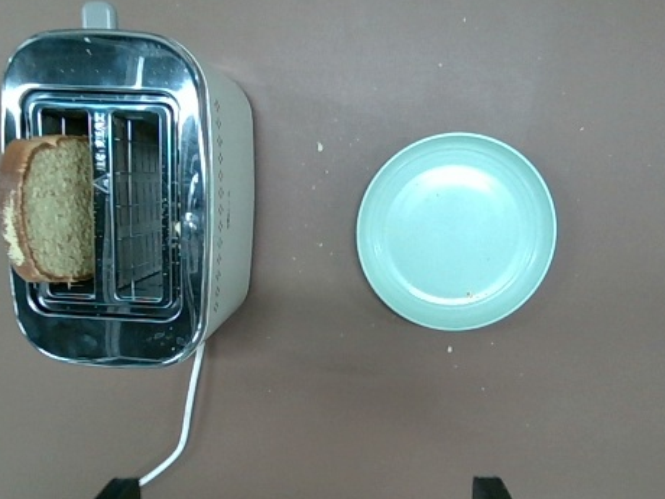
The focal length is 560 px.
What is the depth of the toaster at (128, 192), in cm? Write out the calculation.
Physical size ≈ 24.2 cm
Edges: (124, 31), (133, 365)
Apparent size = √((133 − 124)² + (365 − 31)²) = 334 px
Depth = focal length × physical size / apparent size = 560 × 24.2 / 334 = 40.6 cm
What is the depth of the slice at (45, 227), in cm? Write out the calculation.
Physical size ≈ 10.0 cm
Edges: (45, 136), (45, 281)
Apparent size = 281 − 136 = 145 px
Depth = focal length × physical size / apparent size = 560 × 10.0 / 145 = 38.6 cm
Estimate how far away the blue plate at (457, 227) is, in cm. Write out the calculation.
Physical size ≈ 19.8 cm
Edges: (357, 232), (555, 232)
Apparent size = 555 − 357 = 198 px
Depth = focal length × physical size / apparent size = 560 × 19.8 / 198 = 56.0 cm
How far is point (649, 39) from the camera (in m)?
0.542
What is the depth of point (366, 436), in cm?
62.5
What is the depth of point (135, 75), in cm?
38.7
